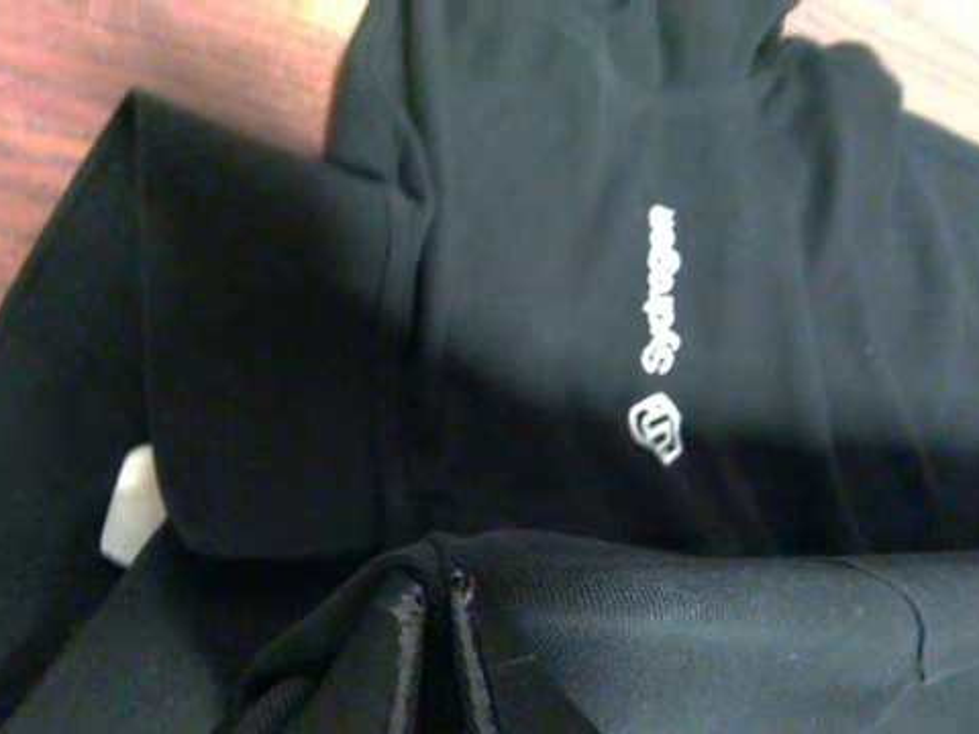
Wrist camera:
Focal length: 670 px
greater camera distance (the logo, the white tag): the logo
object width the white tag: 1.2 centimeters
